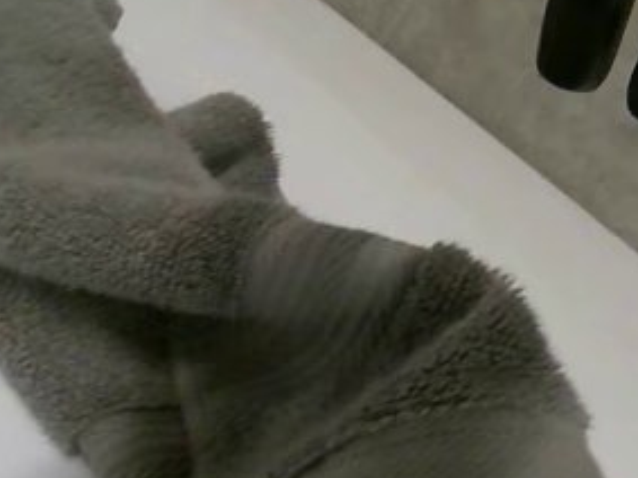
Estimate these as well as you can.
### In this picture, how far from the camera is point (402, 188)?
511 millimetres

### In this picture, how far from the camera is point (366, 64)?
675 millimetres

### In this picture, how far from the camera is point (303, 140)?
489 millimetres

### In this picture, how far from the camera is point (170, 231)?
220 millimetres

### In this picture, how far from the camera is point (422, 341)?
188 millimetres

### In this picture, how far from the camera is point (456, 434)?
173 millimetres

